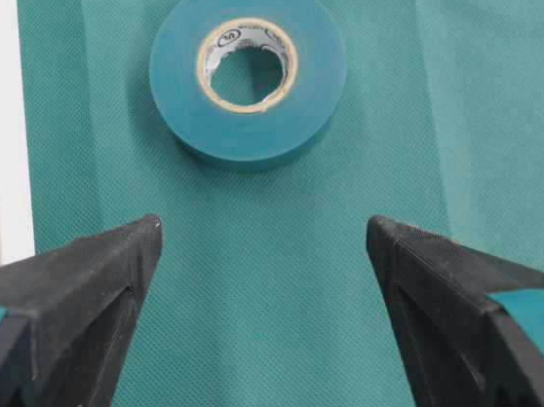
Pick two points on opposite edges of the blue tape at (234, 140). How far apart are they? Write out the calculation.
Physical size ≈ 7.2 cm
Opposite edges: (168, 16), (325, 123)
Size in the image = sqrt((325 - 168)^2 + (123 - 16)^2) = 190 px
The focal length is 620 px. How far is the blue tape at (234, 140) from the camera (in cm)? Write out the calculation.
Depth = focal length * physical size / size in the image = 620 * 7.2 / 190 = 23.5 cm
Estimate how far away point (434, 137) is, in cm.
23.5
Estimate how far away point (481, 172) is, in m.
0.231
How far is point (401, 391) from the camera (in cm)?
21.7
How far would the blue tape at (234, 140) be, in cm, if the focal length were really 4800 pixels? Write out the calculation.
Depth = focal length * physical size / size in the image = 4800 * 7.2 / 190 = 181.9 cm
